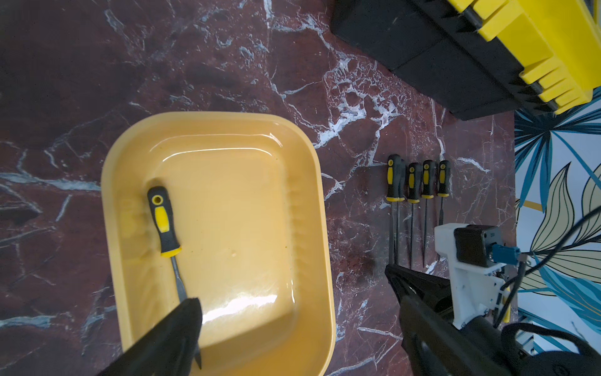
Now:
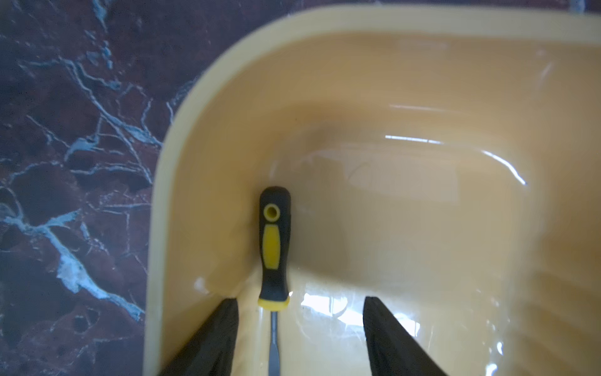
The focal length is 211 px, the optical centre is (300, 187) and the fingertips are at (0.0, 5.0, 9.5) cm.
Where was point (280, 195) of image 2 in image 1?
[160, 190]
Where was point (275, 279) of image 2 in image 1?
[168, 236]
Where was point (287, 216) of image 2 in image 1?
[168, 200]
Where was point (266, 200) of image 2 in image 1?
[151, 194]
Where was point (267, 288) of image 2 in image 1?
[165, 242]
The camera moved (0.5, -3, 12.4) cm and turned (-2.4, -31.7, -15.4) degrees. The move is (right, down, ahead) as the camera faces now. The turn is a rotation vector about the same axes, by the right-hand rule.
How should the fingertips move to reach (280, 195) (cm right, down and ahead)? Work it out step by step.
In image 1: (160, 190)
Lens distortion: small
With the camera's turn undone = (160, 190) rotated by (2.4, 31.7, 15.4) degrees = (296, 164)
Parallax in y = 164 - 195 = -31 px
Pixels from centre = 164 - 187 = -23 px
Depth = (focal length × move down - pixels from centre × move ahead) / parallax = (211 × (-3) - (-23) × 12.4) / (-31) = (-633 - (-285.2)) / (-31) = -347.8 / (-31) = 11.2 cm
Right of the camera = (x - centre x) × depth / focal length = (280 - 300) × 11.2 / 211 = -1.1 cm
Down from the camera = (y - centre y) × depth / focal length = (195 - 187) × 11.2 / 211 = 0.4 cm
From the fingertips = (right, down, depth) - fingertips = (-1.1, 0.4, 11.2) - (0.0, 5.0, 9.5) = (-1.1, -4.6, 1.7) cm
Between the fingers? no
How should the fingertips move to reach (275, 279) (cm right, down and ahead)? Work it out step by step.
In image 1: (168, 236)
Lens distortion: small
With the camera's turn undone = (168, 236) rotated by (2.4, 31.7, 15.4) degrees = (293, 203)
Parallax in y = 203 - 279 = -76 px
Pixels from centre = 203 - 187 = 16 px
Depth = (focal length × move down - pixels from centre × move ahead) / parallax = (211 × (-3) - 16 × 12.4) / (-76) = (-633 - 198.4) / (-76) = -831.4 / (-76) = 10.9 cm
Right of the camera ≈ -1.3 cm
Down from the camera ≈ 4.5 cm
From the fingertips = (right, down, depth) - fingertips = (-1.3, 4.5, 10.9) - (0.0, 5.0, 9.5) = (-1.3, -0.5, 1.4) cm
Between the fingers? maybe
